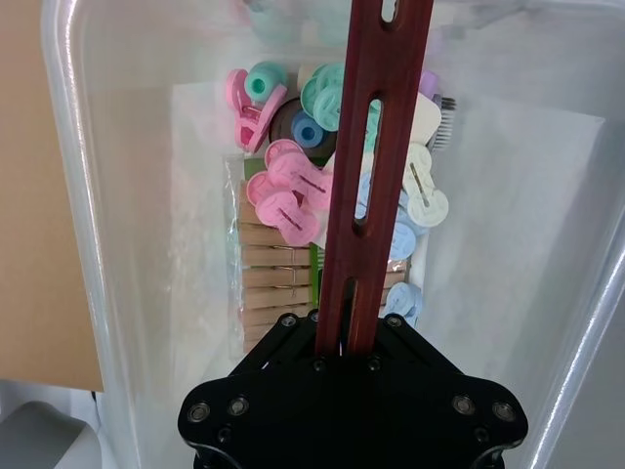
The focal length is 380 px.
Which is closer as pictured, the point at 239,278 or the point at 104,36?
the point at 104,36

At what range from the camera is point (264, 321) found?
0.278 m

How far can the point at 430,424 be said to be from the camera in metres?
0.103

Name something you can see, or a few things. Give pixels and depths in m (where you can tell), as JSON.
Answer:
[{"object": "slotted handle", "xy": [377, 147]}, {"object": "tub wall", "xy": [83, 196], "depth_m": 0.131}]

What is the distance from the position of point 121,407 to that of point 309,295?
14.3 centimetres

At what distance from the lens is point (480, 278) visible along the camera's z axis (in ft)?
0.945

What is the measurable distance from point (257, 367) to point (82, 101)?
0.341 ft

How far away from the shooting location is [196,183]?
10.30 inches

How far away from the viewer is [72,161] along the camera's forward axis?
12.7 cm

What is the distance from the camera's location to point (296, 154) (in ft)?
0.745

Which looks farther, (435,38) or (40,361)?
(40,361)

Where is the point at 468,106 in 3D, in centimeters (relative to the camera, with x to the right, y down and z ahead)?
(10.3, -8.4, 24.8)

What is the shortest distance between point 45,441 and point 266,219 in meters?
0.420

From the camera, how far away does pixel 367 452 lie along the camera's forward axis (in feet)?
0.318

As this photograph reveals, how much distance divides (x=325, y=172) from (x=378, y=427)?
6.36 inches

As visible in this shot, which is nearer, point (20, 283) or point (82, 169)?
point (82, 169)

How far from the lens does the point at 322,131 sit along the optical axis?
23.5cm

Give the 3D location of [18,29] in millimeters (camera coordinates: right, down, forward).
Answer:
(-217, -153, 282)
